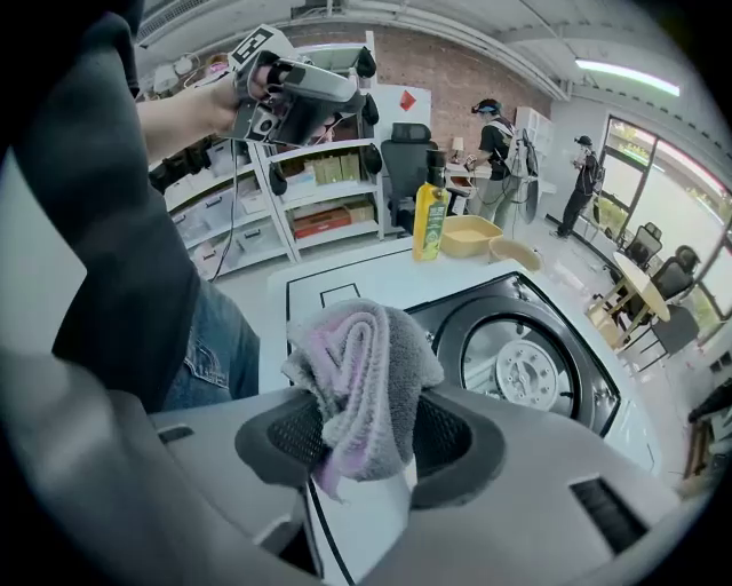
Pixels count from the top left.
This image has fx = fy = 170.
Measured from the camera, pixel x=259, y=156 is 1.05 m away.
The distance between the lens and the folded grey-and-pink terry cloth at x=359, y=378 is 0.08 m.
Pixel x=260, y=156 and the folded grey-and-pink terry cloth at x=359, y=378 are 1.79 m apart.
